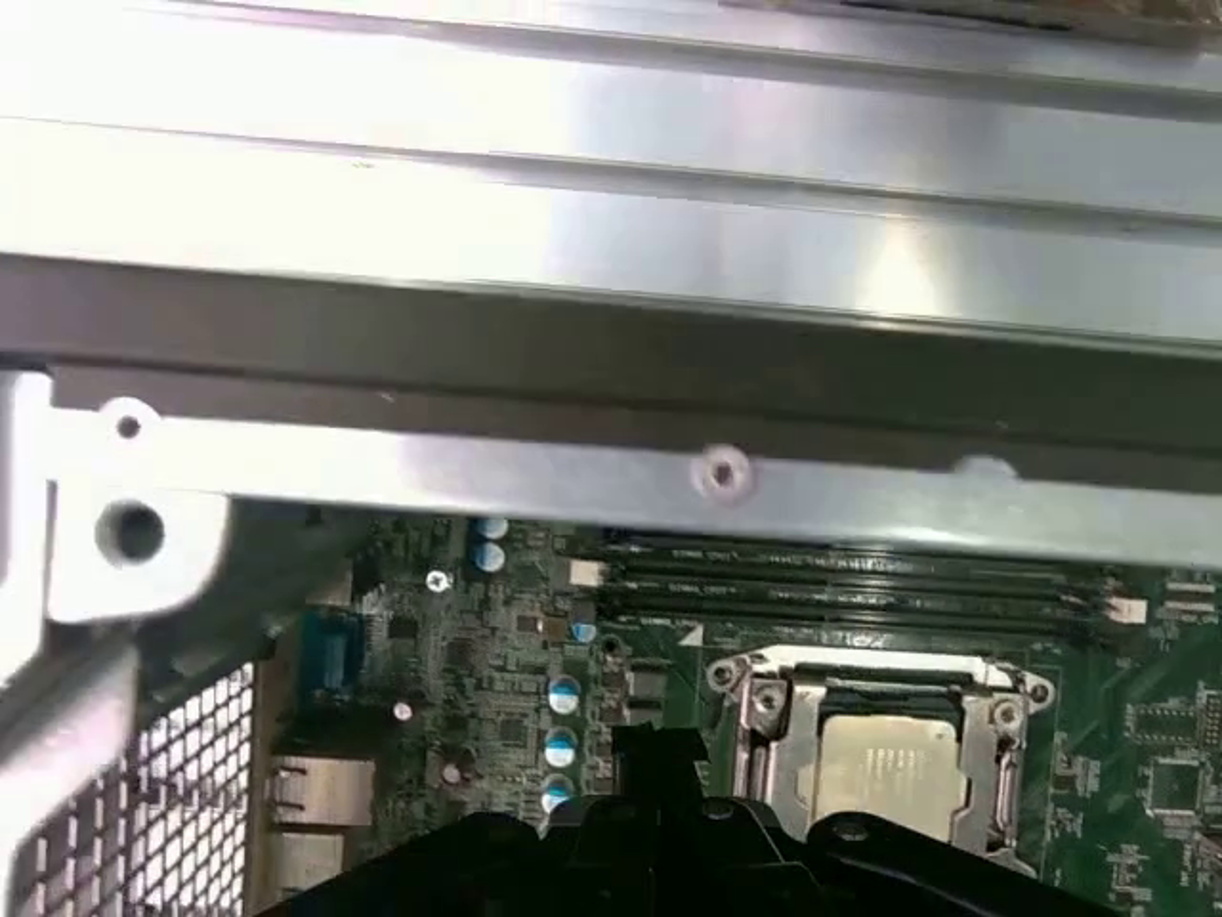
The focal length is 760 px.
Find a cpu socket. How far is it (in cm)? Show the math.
Pixel: (909, 740)
Edges: (736, 728), (1020, 766)
Size in the image = √((1020 - 736)² + (766 - 728)²) = 287 px
Real size ≈ 8.4 cm
Depth = focal length × real size / size in the image = 760 × 8.4 / 287 = 22.2 cm
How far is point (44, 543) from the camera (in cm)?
6.3
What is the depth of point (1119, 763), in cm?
22.5
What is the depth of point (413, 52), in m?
0.222
